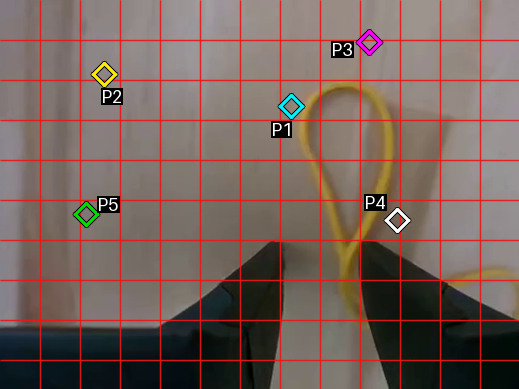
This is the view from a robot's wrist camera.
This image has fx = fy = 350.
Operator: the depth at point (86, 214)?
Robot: 9.7 centimeters.
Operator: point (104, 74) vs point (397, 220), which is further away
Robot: Point (397, 220).
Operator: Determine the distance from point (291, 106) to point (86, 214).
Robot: 6.3 centimeters.
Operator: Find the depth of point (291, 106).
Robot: 10.1 centimeters.
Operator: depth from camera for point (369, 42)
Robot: 10.2 centimeters.
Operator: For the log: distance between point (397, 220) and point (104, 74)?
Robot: 9.6 centimeters.
